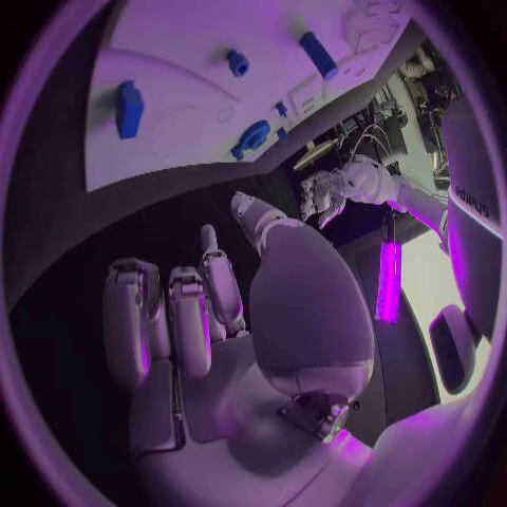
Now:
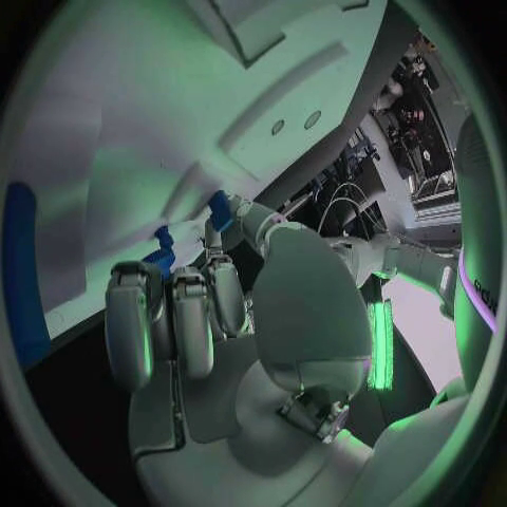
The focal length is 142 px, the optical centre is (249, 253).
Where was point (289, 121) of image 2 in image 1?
[350, 72]
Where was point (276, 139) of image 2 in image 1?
[341, 78]
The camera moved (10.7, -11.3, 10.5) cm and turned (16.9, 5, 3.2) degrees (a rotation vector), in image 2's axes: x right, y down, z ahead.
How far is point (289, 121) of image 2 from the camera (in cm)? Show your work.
Match in image 1: (350, 72)
Lens distortion: too large to triangulate
Depth: about 9.8 cm
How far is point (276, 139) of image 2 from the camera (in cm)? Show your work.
Match in image 1: (341, 78)
Lens distortion: too large to triangulate
Depth: about 11.4 cm
